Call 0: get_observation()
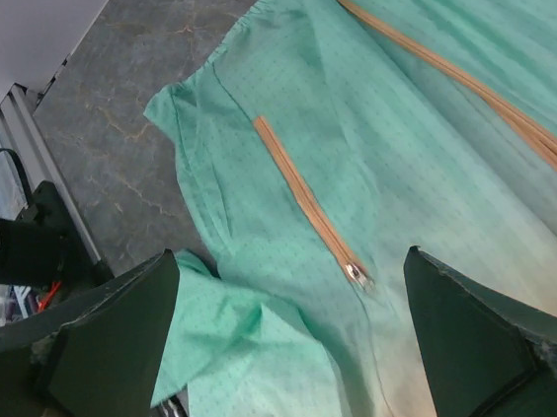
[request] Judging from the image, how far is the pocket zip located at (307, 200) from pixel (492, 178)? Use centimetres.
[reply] 12.1
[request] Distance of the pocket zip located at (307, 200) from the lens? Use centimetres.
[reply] 30.0
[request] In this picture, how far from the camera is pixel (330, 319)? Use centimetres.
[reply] 27.0
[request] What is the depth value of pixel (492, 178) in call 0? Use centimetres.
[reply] 22.6
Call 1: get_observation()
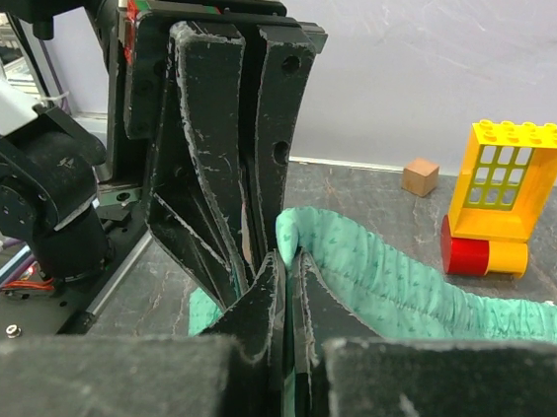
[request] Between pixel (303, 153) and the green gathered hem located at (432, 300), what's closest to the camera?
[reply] green gathered hem located at (432, 300)
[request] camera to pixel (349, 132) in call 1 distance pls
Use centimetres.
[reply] 60.8
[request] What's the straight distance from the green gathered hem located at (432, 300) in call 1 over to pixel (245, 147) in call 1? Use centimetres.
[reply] 10.8
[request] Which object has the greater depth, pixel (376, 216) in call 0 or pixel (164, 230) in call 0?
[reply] pixel (164, 230) in call 0
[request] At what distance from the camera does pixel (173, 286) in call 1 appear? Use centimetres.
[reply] 39.9
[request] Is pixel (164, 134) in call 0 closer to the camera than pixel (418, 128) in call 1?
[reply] yes
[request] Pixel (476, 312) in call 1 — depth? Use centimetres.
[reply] 24.4
